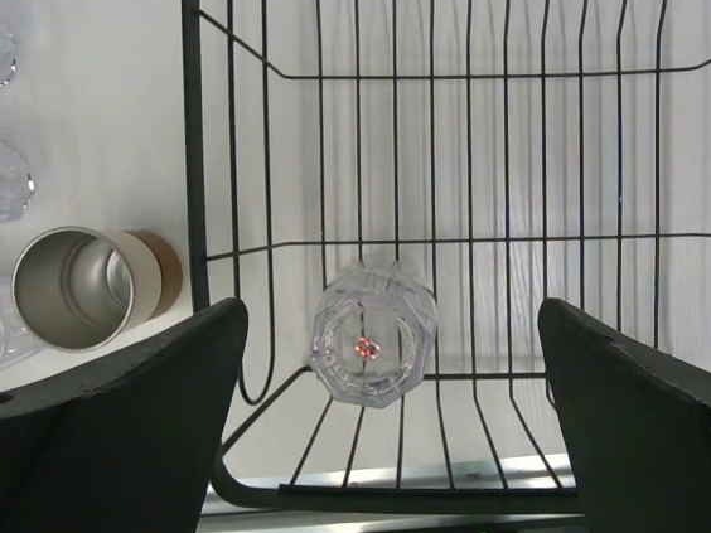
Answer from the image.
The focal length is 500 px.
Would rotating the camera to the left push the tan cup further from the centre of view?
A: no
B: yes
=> A
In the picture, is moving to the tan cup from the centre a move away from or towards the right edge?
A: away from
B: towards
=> A
